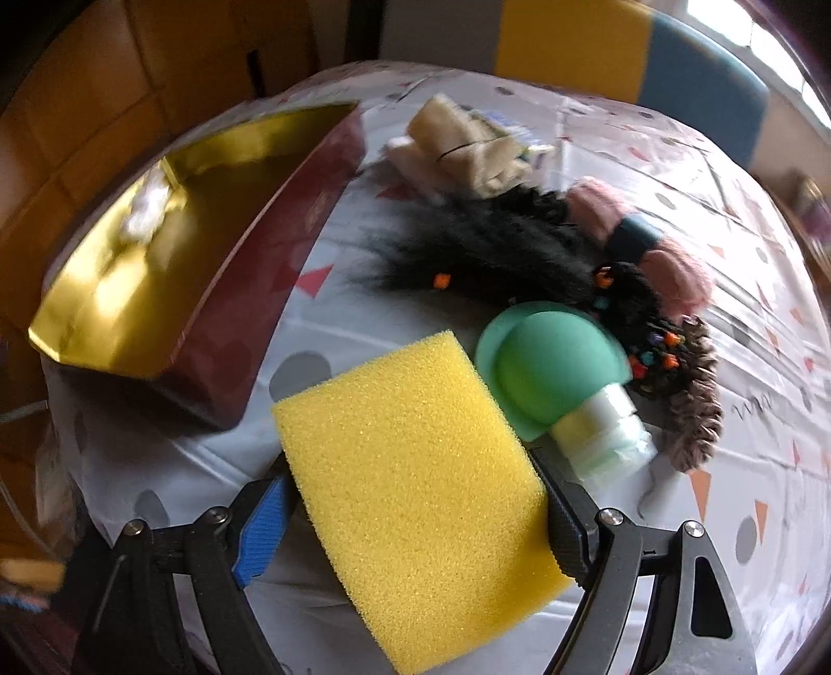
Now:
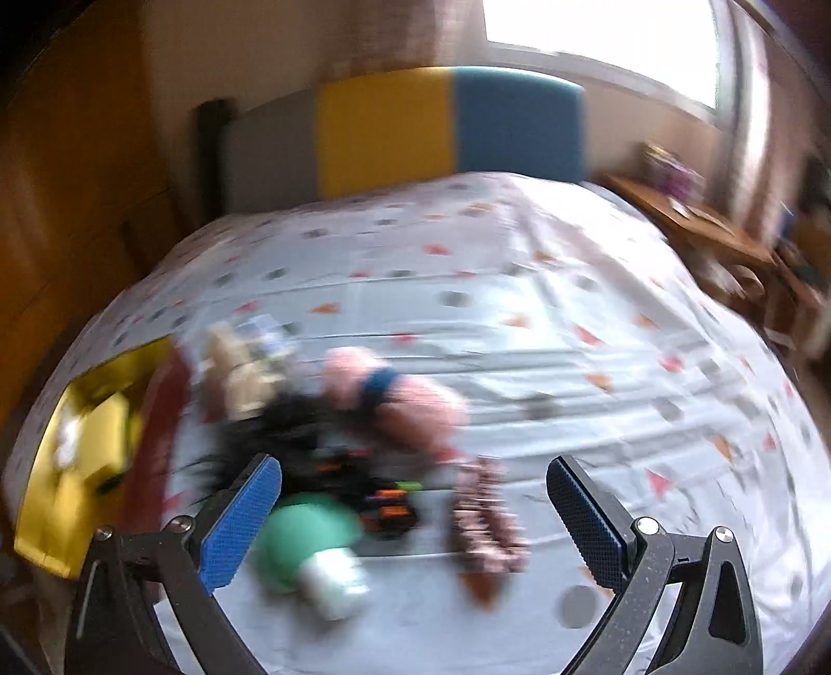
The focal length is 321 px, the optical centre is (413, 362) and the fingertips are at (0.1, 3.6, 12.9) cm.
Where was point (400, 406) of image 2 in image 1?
[676, 261]
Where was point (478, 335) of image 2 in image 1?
[690, 240]
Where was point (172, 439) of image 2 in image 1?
[326, 208]
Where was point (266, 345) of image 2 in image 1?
[510, 132]
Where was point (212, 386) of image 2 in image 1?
[407, 163]
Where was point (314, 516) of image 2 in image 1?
[596, 335]
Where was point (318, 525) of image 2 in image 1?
[601, 345]
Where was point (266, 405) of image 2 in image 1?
[504, 193]
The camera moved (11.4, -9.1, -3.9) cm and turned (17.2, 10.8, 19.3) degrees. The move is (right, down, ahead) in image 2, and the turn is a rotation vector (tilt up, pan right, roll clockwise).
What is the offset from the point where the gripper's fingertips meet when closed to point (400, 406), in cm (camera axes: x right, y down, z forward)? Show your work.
Same point in image 1: (676, 261)
Lens distortion: too large to triangulate
Estimated depth ≈ 22.6 cm
Right of the camera = (x - centre x) · depth / focal length = (400 - 413) · 22.6 / 321 = -0.9 cm
Down from the camera = (y - centre y) · depth / focal length = (406 - 362) · 22.6 / 321 = 3.1 cm
From the fingertips = (right, down, depth) - fingertips = (-0.9, 3.1, 22.6) - (0.1, 3.6, 12.9) = (-1.0, -0.5, 9.7) cm
Between the fingers? no
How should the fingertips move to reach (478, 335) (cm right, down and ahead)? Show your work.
Same point in image 1: (690, 240)
Lens distortion: too large to triangulate
Estimated depth ≈ 32.1 cm
Right of the camera ≈ 6.7 cm
Down from the camera ≈ -2.8 cm
From the fingertips = (right, down, depth) - fingertips = (6.7, -2.8, 32.1) - (0.1, 3.6, 12.9) = (6.6, -6.4, 19.2) cm
Between the fingers? no
